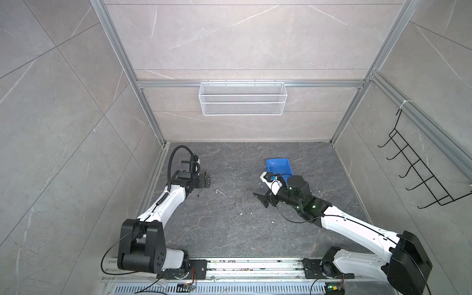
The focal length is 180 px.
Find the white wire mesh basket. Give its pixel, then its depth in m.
(254, 101), 0.901 m
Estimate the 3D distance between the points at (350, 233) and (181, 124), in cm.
104.8
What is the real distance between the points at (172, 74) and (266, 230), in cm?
90.8
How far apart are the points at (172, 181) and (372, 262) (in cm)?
67.0
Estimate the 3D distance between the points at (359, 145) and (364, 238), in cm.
70.5
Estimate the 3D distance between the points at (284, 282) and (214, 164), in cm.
68.7
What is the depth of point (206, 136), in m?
1.251
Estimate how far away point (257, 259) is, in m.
0.783
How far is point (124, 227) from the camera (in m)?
0.431
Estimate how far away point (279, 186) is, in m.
0.677
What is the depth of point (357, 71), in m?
0.915
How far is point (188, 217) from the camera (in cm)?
89.9
